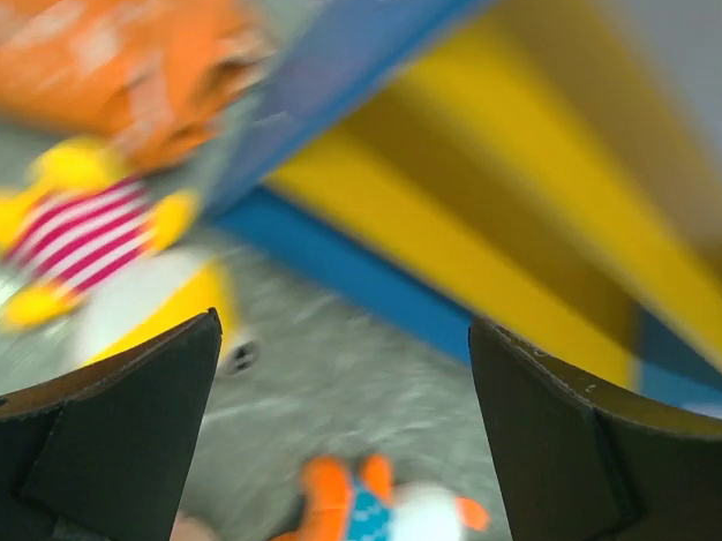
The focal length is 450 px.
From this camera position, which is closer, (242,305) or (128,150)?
(128,150)

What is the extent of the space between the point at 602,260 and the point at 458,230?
13.5cm

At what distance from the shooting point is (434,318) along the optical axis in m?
0.545

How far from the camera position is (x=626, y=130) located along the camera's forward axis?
1.057 ft

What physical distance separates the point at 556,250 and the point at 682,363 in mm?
192

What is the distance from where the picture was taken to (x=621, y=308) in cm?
55.5

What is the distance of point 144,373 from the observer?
0.098 metres

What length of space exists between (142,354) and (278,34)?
489 millimetres

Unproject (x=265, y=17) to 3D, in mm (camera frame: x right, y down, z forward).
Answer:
(-105, -279, 494)

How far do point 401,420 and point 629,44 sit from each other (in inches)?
16.28

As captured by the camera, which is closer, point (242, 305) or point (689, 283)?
point (689, 283)

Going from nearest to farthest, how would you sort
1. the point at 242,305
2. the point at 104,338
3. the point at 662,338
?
the point at 104,338
the point at 242,305
the point at 662,338

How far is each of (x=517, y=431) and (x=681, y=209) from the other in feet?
1.156

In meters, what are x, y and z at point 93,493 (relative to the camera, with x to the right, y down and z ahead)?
(-0.048, 0.040, 0.080)

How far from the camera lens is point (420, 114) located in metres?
0.394

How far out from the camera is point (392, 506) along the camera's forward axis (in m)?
0.406

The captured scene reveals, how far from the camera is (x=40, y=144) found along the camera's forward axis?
1.130 feet

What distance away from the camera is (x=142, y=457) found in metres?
0.098

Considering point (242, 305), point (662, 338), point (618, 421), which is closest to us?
point (618, 421)

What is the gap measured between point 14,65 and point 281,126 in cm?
18.6

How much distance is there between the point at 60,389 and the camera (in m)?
0.085

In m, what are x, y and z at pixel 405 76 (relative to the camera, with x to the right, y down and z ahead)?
(0.019, -0.085, 0.198)
